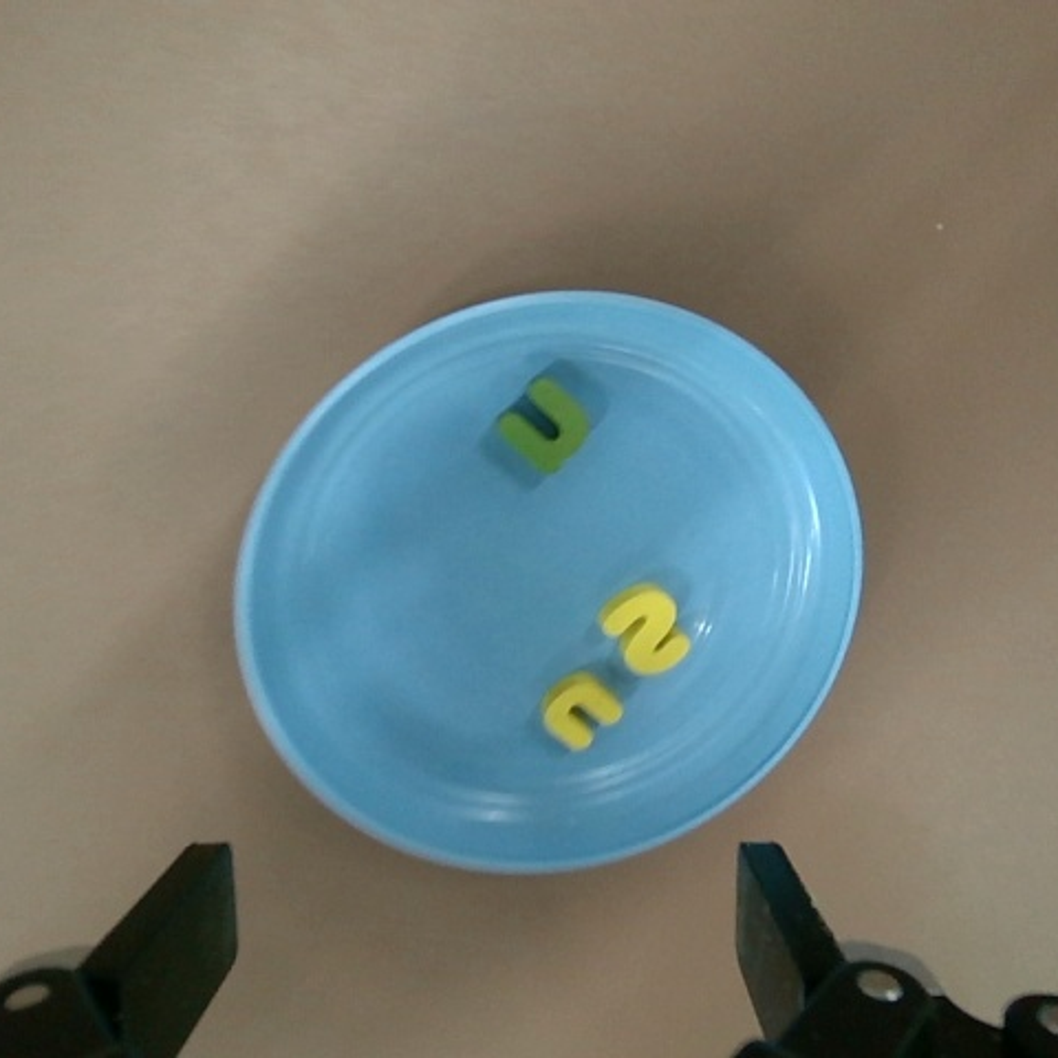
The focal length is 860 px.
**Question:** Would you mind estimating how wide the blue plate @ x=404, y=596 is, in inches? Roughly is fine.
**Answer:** Just about 8 in.

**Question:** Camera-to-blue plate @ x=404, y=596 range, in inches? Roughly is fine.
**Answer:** Looks like 11 in.

